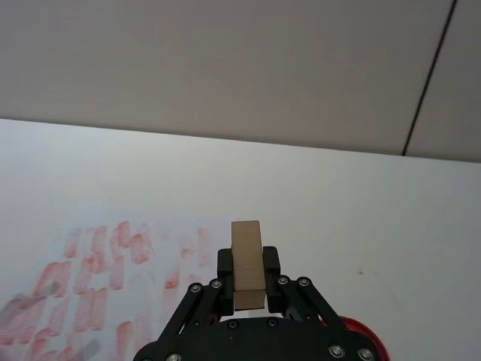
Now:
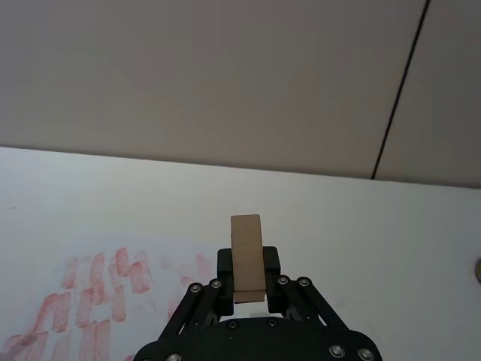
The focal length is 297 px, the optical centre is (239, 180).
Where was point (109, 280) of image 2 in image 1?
[109, 251]
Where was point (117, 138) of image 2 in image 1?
[127, 116]
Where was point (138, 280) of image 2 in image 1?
[139, 251]
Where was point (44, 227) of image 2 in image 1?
[52, 200]
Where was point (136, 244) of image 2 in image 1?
[139, 217]
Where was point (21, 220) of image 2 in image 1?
[30, 193]
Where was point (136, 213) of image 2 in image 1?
[141, 188]
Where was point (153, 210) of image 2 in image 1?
[159, 185]
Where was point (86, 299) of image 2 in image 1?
[86, 268]
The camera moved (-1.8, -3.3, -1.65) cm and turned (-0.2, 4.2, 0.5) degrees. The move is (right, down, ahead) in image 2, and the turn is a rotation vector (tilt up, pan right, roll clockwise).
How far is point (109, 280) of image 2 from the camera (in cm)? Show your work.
Same point in image 1: (109, 251)
Lens distortion: small
With the camera's turn undone = (109, 251) rotated by (0.2, -4.2, -0.5) degrees = (83, 254)
Parallax in x = 83 - 109 = -26 px
Pixels from centre = 83 - 239 = -156 px
Depth = (focal length * move right - pixels from centre * move ahead) / parallax = (297 * (-1.8) - (-156) * (-1.65)) / (-26) = (-534.6 - 257.4) / (-26) = -792 / (-26) = 30.5 cm
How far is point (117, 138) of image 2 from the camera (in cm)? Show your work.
Same point in image 1: (127, 116)
Lens distortion: small
With the camera's turn undone = (127, 116) rotated by (0.2, -4.2, -0.5) degrees = (101, 114)
Parallax in y = 114 - 138 = -24 px
Pixels from centre = 114 - 180 = -66 px
Depth = (focal length * move down - pixels from centre * move ahead) / parallax = (297 * (-3.3) - (-66) * (-1.65)) / (-24) = (-980.1 - 108.9) / (-24) = -1089 / (-24) = 45.4 cm
